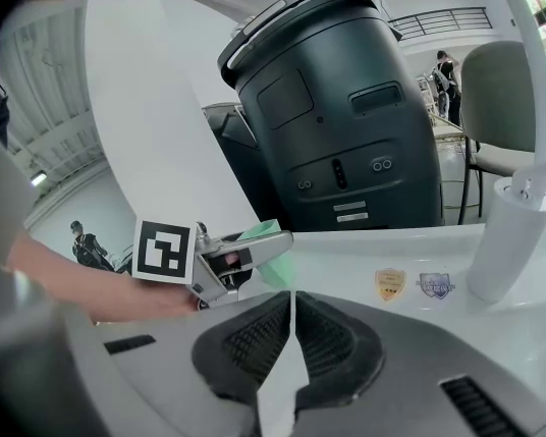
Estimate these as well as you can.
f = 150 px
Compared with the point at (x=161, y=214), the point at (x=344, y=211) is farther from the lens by 16.7 cm.
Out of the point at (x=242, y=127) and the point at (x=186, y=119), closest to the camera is the point at (x=186, y=119).
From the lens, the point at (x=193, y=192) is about 31.5 cm away.
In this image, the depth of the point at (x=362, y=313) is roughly 6.3 cm.
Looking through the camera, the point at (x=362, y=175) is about 35.5 cm away.
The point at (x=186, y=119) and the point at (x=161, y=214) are 21.9 cm apart.
